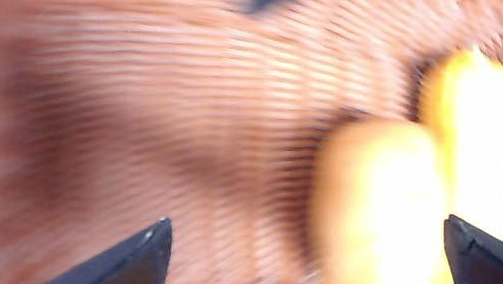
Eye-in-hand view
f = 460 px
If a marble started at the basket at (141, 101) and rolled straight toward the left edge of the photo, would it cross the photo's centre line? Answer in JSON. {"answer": "no"}
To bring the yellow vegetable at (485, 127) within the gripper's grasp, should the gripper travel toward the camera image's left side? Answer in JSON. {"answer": "no"}
